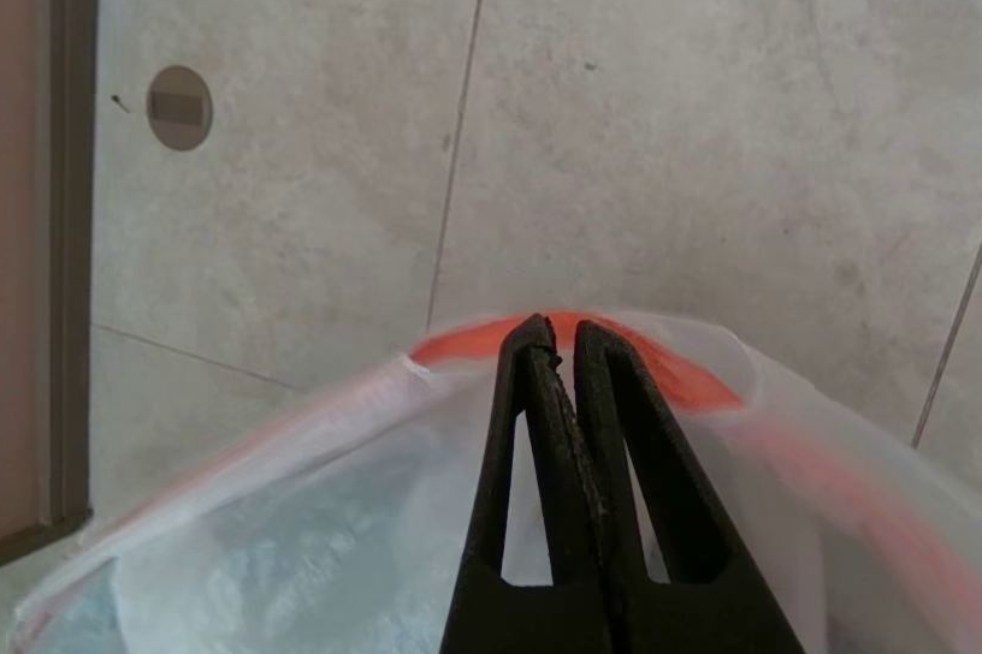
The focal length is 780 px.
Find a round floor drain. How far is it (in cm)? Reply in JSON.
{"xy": [177, 91], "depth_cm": 56.9}
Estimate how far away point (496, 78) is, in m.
0.481
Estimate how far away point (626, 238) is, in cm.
47.2
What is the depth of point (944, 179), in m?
0.403
